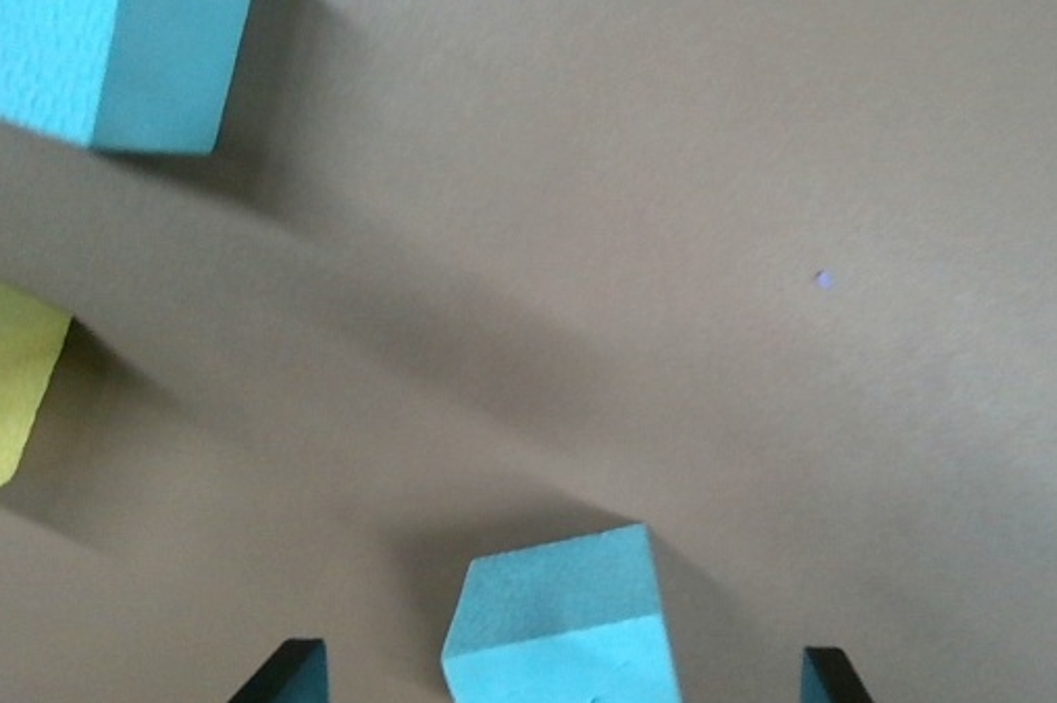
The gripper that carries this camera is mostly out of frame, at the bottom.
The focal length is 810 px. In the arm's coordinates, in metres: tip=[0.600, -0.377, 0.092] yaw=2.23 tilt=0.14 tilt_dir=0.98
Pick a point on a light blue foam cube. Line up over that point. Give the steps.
Light blue foam cube: at (556, 654)
Spot straight below the gripper: (570, 509)
Error right in the image ~ -0.004 m
Error up in the image ~ -0.017 m
Image right, in the arm's axes = (cos(yaw), sin(yaw)) = (cos(2.23), sin(2.23)) = (-0.612, 0.790)
Image up, in the arm's axes = (-sin(yaw), cos(yaw)) = (-0.790, -0.612)
Move = error right * image right + error up * image up = -0.004 * (-0.612, 0.790) + (-0.017) * (-0.790, -0.612) = (0.016, 0.007) m
Target = tip + move = (0.600, -0.377) + (0.016, 0.007) = (0.616, -0.370) m
Length of the move = sqrt(0.016**2 + 0.007**2) = 0.017 m
Lined up before moving (within 0.02 m)? 0.017 < 0.02, so yes
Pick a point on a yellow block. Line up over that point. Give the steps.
Yellow block: at (1, 333)
Spot straight below the gripper: (570, 509)
Error right in the image ~ -0.148 m
Error up in the image ~ 0.067 m
Image right, in the arm's axes = (cos(yaw), sin(yaw)) = (cos(2.23), sin(2.23)) = (-0.612, 0.790)
Image up, in the arm's axes = (-sin(yaw), cos(yaw)) = (-0.790, -0.612)
Move = error right * image right + error up * image up = -0.148 * (-0.612, 0.790) + 0.067 * (-0.790, -0.612) = (0.038, -0.158) m
Target = tip + move = (0.600, -0.377) + (0.038, -0.158) = (0.638, -0.535) m
Length of the move = sqrt(0.038**2 + (-0.158)**2) = 0.163 m
Lined up before moving (within 0.02 m)? 0.163 >= 0.02, so no
